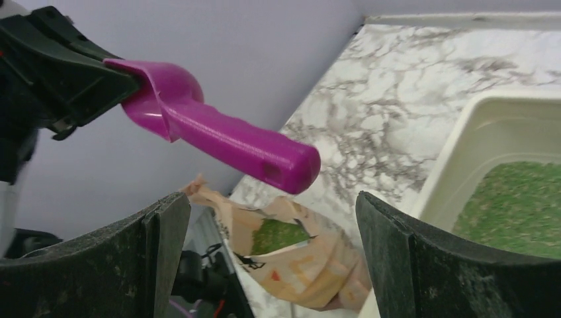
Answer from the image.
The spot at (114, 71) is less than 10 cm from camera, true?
Nope
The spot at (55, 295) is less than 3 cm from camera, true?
Nope
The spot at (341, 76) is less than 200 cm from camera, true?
Yep
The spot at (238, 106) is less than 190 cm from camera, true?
Yep
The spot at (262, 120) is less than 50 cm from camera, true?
Nope
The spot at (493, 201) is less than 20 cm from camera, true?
Nope
